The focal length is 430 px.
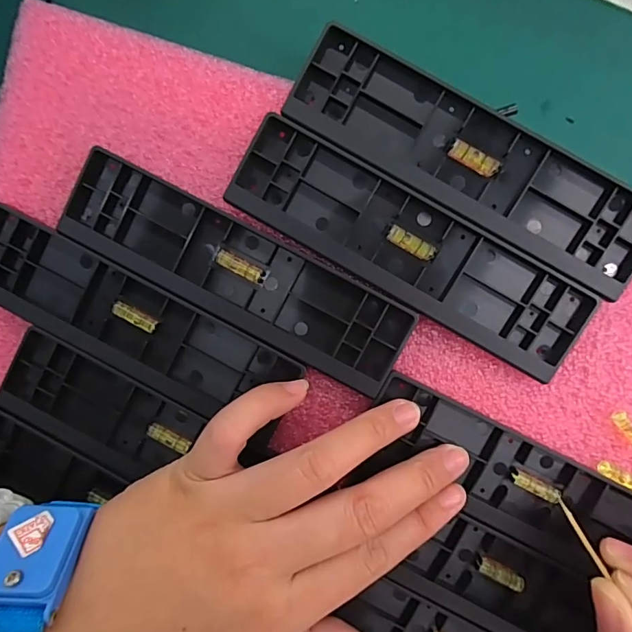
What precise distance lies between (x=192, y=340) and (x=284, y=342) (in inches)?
1.63

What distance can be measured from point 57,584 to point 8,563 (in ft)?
0.06

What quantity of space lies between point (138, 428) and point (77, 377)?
0.04 meters

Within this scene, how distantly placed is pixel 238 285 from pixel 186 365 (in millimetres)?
43

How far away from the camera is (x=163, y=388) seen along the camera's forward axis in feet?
0.63

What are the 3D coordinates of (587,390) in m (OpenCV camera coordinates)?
(0.119, 0.033, 0.194)

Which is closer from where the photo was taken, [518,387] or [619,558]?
[619,558]

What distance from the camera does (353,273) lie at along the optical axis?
0.19 m

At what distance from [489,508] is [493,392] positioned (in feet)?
0.17

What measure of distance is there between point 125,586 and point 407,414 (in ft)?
0.41

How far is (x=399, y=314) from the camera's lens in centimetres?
18.7

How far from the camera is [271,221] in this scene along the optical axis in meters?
0.19

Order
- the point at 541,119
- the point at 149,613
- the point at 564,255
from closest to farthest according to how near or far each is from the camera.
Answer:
the point at 149,613
the point at 564,255
the point at 541,119

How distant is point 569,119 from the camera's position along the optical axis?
207 mm

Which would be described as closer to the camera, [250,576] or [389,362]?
[250,576]

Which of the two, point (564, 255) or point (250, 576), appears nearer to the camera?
point (250, 576)

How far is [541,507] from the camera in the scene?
0.632 ft

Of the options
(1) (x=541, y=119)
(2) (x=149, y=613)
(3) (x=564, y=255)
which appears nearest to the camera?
(2) (x=149, y=613)

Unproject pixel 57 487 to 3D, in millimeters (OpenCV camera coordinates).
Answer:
(-122, 81, 198)

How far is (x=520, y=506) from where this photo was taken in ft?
0.63

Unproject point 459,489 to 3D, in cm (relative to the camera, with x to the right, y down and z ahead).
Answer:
(6.1, 7.4, 18.5)

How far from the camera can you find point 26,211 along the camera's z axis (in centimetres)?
19.7

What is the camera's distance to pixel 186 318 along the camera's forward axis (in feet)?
0.63
